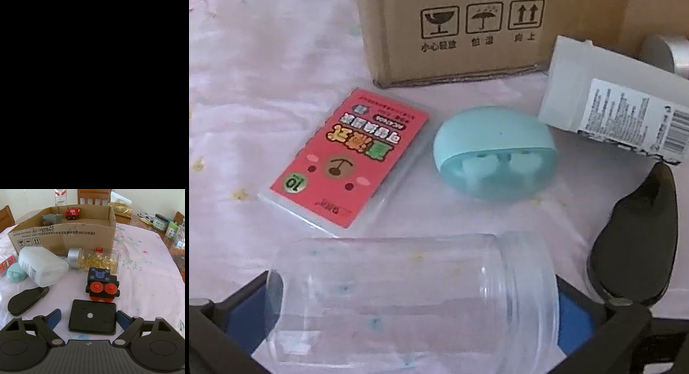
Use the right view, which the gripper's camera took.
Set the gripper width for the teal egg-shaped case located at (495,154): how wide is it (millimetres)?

59

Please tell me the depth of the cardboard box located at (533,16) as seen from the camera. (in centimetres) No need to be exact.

22

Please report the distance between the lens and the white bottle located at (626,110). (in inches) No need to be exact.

7

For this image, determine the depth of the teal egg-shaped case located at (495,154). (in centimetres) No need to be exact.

19

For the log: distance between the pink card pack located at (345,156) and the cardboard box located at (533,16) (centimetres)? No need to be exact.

12

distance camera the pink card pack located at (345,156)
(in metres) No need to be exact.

0.21

